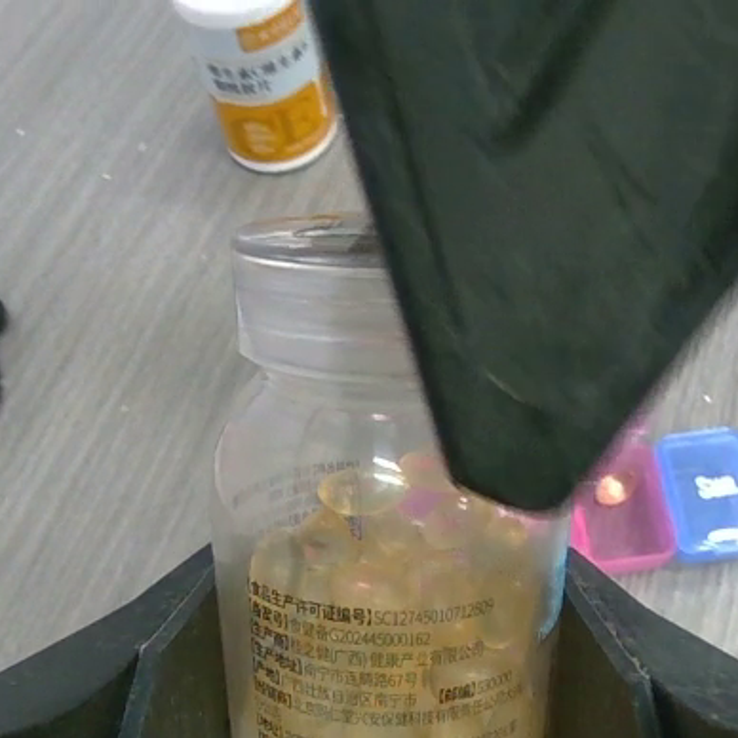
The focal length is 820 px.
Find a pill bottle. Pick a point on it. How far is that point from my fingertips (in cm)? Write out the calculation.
Where the fingertips would meet: pixel (385, 559), depth ≈ 14.9 cm
Pill bottle: pixel (388, 579), depth ≈ 9.5 cm
Forward = object depth − fingertip depth = 9.5 − 14.9 = -5.4 cm
Right of the fingertips ≈ 0.2 cm
Down from the fingertips ≈ -0.4 cm
Distance = √(forward² + right² + down²) = √((-5.4)² + 0.2² + (-0.4)²) = 5.4 cm
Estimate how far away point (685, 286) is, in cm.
6.5
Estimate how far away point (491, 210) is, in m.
0.062
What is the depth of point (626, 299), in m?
0.065
